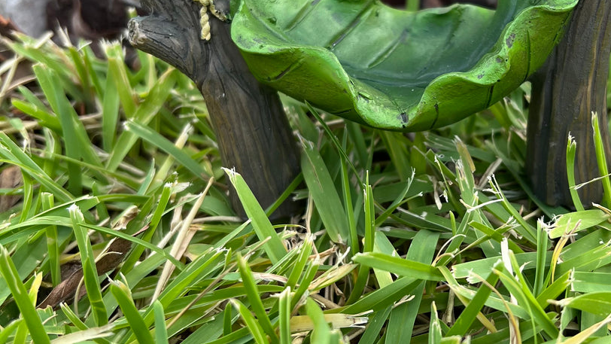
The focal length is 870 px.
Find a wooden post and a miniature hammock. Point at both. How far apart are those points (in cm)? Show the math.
Wooden post: at (579, 67), depth ~ 18.8 cm
Miniature hammock: at (399, 47), depth ~ 19.8 cm
Difference across the image ~ 3.9 cm
Depth difference = 19.8 - 18.8 = 1.0 cm
Straight-line distance = sqrt(difference across the image**2 + depth difference**2) = sqrt(3.9**2 + 1.0**2) = 4.0 cm
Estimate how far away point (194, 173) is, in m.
0.210
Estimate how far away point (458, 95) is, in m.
0.175
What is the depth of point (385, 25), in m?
0.200
